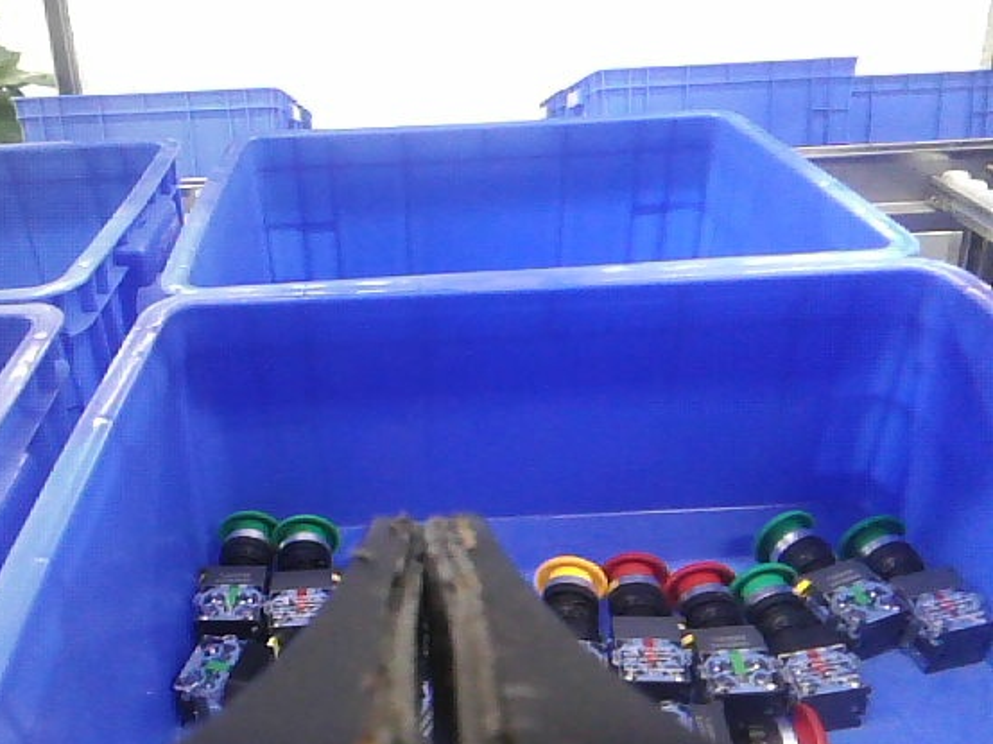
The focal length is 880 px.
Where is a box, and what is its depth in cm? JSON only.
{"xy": [692, 190], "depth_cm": 76.2}
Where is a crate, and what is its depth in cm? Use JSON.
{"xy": [656, 413], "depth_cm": 50.3}
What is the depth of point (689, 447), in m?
0.516
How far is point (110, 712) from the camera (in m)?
0.334
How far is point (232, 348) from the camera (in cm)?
46.7
